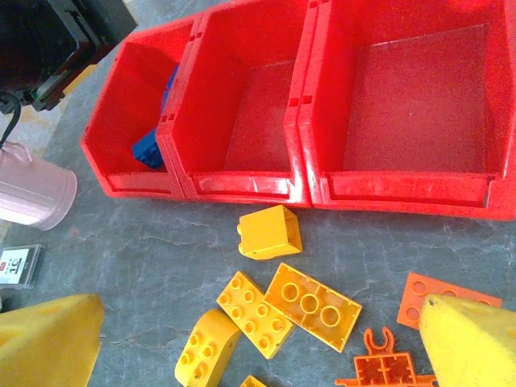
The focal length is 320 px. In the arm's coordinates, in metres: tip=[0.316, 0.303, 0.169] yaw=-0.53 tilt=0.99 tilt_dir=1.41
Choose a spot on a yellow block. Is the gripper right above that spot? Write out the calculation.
Yellow block: at (269, 231)
Where the gripper would land: (368, 326)
Offset right in the image ≈ -0.057 m
Offset up in the image ≈ 0.066 m
Image right, in the arm's axes = (cos(yaw), sin(yaw)) = (cos(-0.53), sin(-0.53)) = (0.863, -0.506)
Image up, in the arm's axes = (-sin(yaw), cos(yaw)) = (0.506, 0.863)
Move = offset right × image right + offset up × image up = -0.057 × (0.863, -0.506) + 0.066 × (0.506, 0.863) = (-0.016, 0.086) m
Goal = tip + move = (0.316, 0.303) + (-0.016, 0.086) = (0.300, 0.389) m
Length of the move = √((-0.016)² + 0.086²) = 0.087 m
Lined up (within 0.02 m)? 0.087 ≥ 0.02, so no
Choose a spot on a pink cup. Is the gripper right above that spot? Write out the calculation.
Pink cup: at (32, 193)
Where the gripper would land: (368, 326)
Offset right in the image ≈ -0.372 m
Offset up in the image ≈ 0.155 m
Image right, in the arm's axes = (cos(yaw), sin(yaw)) = (cos(-0.53), sin(-0.53)) = (0.863, -0.506)
Image up, in the arm's axes = (-sin(yaw), cos(yaw)) = (0.506, 0.863)
Move = offset right × image right + offset up × image up = -0.372 × (0.863, -0.506) + 0.155 × (0.506, 0.863) = (-0.243, 0.322) m
Goal = tip + move = (0.316, 0.303) + (-0.243, 0.322) = (0.073, 0.625) m
Length of the move = √((-0.243)² + 0.322²) = 0.403 m
Lined up (within 0.02 m)? 0.403 ≥ 0.02, so no
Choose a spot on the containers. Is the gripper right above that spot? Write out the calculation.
Containers: at (242, 186)
Where the gripper would land: (368, 326)
Offset right in the image ≈ -0.078 m
Offset up in the image ≈ 0.106 m
Image right, in the arm's axes = (cos(yaw), sin(yaw)) = (cos(-0.53), sin(-0.53)) = (0.863, -0.506)
Image up, in the arm's axes = (-sin(yaw), cos(yaw)) = (0.506, 0.863)
Move = offset right × image right + offset up × image up = -0.078 × (0.863, -0.506) + 0.106 × (0.506, 0.863) = (-0.014, 0.131) m
Goal = tip + move = (0.316, 0.303) + (-0.014, 0.131) = (0.302, 0.434) m
Length of the move = √((-0.014)² + 0.131²) = 0.132 m
Lined up (within 0.02 m)? 0.132 ≥ 0.02, so no
